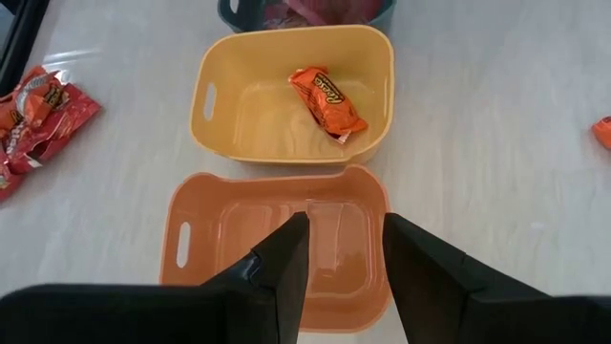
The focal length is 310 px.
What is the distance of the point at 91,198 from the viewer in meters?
0.31

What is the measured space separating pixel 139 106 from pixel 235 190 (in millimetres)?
172

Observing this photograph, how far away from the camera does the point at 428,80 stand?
275 mm

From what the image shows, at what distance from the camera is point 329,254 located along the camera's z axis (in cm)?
24.6

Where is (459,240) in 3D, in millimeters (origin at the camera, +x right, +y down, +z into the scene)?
(115, 49, 234)

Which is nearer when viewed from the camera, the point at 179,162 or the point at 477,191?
the point at 477,191

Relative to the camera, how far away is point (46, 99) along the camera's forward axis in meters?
0.34

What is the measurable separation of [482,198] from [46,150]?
42.4 centimetres

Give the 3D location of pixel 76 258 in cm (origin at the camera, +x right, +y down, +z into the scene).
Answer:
(-22.5, 8.0, 29.7)

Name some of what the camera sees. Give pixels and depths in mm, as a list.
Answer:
- orange oblong tray (244, 225): 265 mm

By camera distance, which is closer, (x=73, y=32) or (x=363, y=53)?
(x=363, y=53)

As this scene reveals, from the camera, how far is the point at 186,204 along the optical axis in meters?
0.23

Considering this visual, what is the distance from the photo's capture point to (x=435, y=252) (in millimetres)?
73

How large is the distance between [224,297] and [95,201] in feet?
1.13

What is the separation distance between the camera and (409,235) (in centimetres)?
8.4

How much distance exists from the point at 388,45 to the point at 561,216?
0.587 ft

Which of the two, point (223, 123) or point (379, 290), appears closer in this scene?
point (379, 290)

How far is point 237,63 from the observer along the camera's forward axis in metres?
0.28
